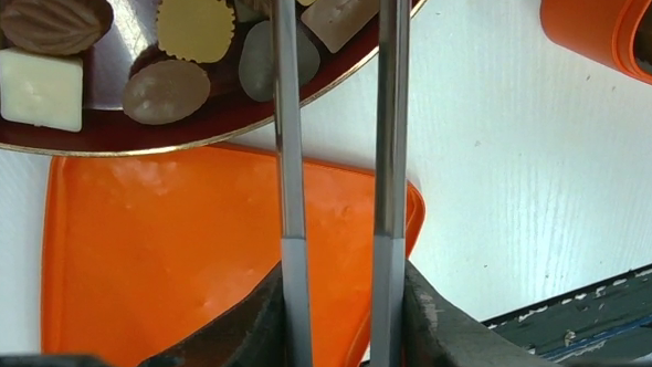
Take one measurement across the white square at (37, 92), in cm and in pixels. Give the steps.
Physical size ≈ 2.7 cm
Edge pixels: (33, 124), (43, 56)
Size in pixels = sqrt((43 - 33)^2 + (124 - 56)^2) = 69 px
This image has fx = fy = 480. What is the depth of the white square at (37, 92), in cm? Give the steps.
Distance = focal length * physical size / size in pixels = 480 * 2.7 / 69 = 18.8 cm
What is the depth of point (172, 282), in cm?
25.9
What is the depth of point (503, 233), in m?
0.310
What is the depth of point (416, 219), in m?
0.277
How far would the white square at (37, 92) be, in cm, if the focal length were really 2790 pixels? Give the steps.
Distance = focal length * physical size / size in pixels = 2790 * 2.7 / 69 = 109.2 cm
